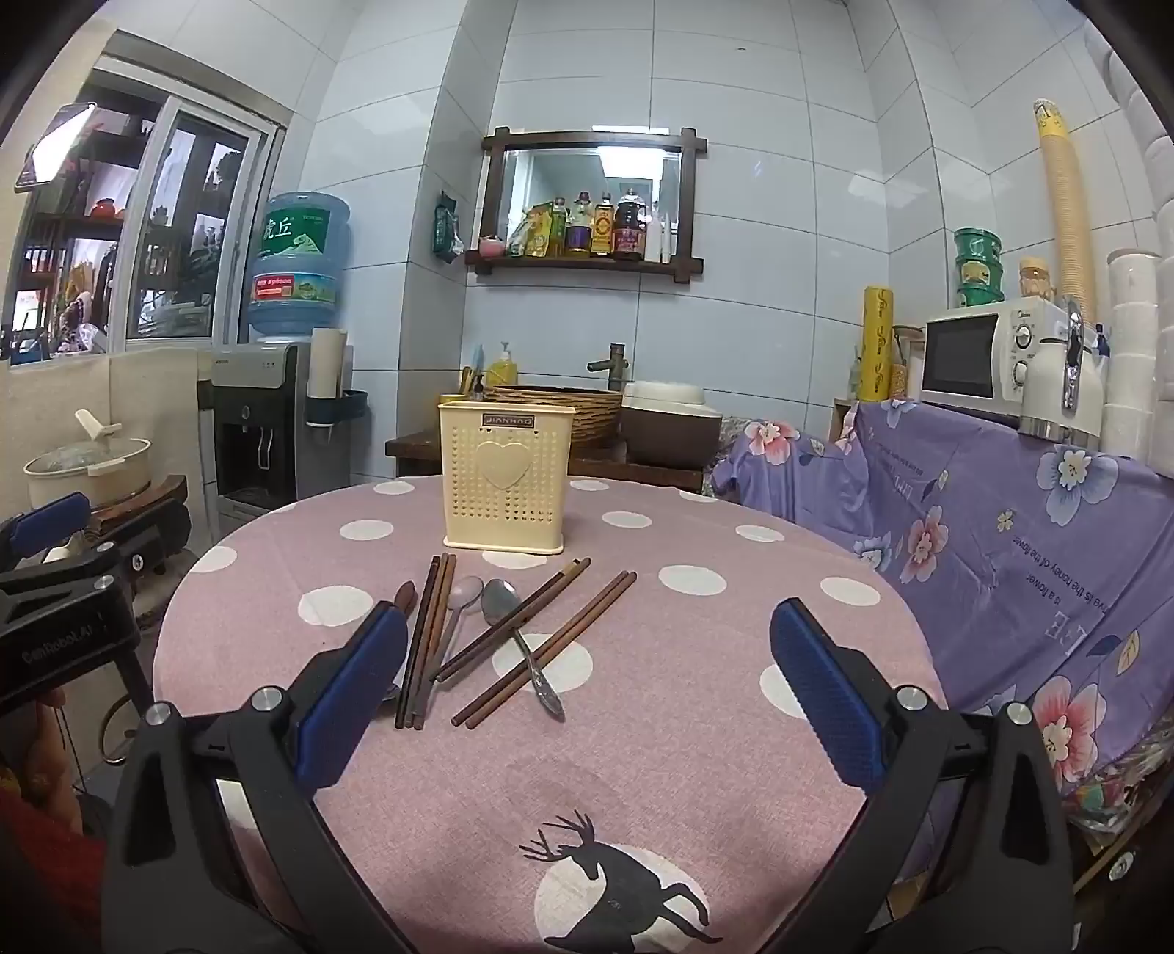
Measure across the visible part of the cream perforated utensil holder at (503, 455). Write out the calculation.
Real span ≈ 12.9 cm
Edge pixels: (443, 472), (566, 481)
Span in the image = sqrt((566 - 443)^2 + (481 - 472)^2) = 123 px
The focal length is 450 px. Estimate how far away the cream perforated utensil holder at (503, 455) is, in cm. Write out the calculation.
Depth = focal length * real span / span in the image = 450 * 12.9 / 123 = 47.2 cm
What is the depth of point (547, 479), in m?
0.462
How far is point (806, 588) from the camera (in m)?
0.420
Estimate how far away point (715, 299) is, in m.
1.325
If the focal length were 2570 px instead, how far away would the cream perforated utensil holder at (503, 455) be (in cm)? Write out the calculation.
Depth = focal length * real span / span in the image = 2570 * 12.9 / 123 = 269.5 cm
